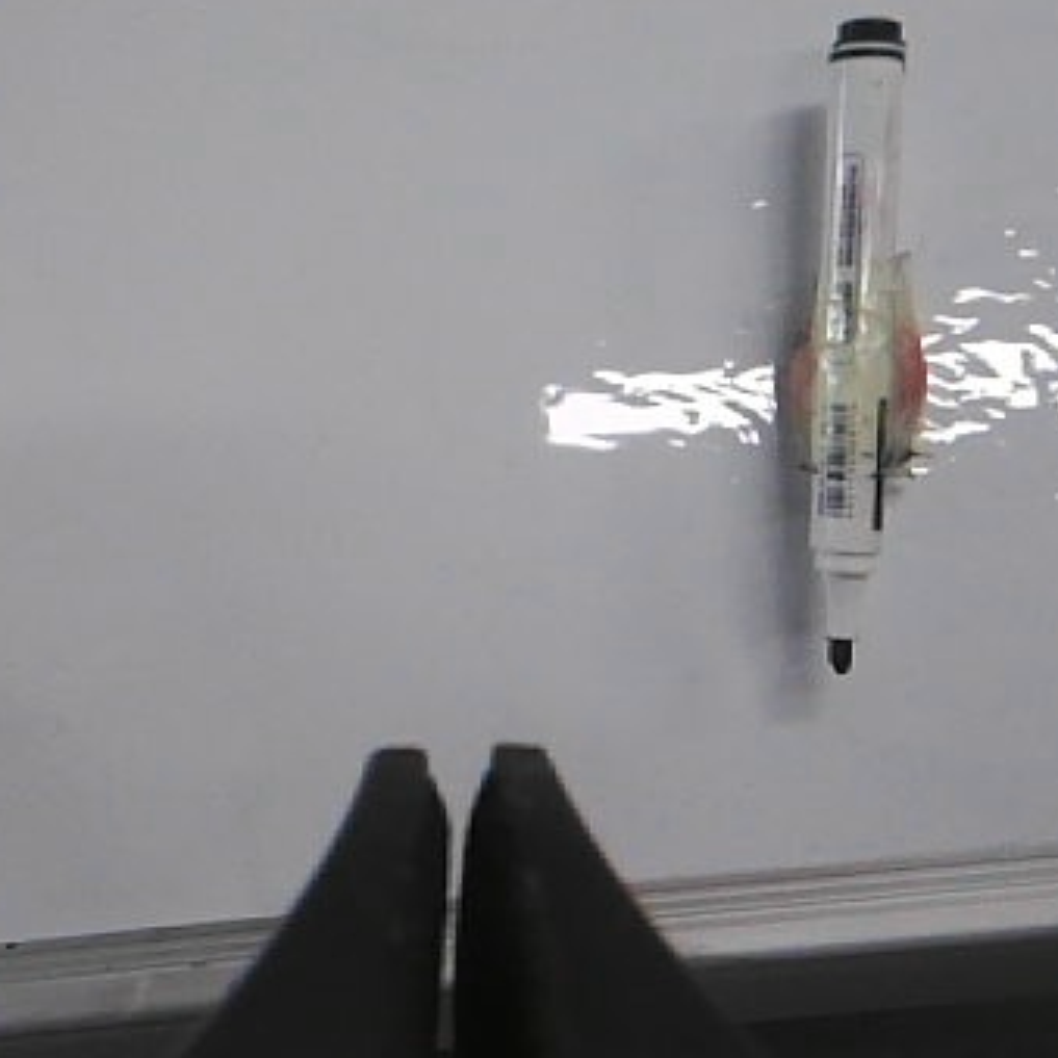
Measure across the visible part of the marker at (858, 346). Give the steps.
True size ≈ 2.5 cm
Opposite edges: (806, 346), (919, 346)
Apparent size = 919 - 806 = 113 px
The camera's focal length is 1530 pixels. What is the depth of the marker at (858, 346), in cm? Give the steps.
Depth = focal length · true size / apparent size = 1530 · 2.5 / 113 = 33.8 cm
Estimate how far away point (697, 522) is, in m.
0.341
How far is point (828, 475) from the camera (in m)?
0.320
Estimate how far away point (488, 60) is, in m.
0.342
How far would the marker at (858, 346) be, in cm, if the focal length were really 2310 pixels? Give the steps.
Depth = focal length · true size / apparent size = 2310 · 2.5 / 113 = 51.1 cm
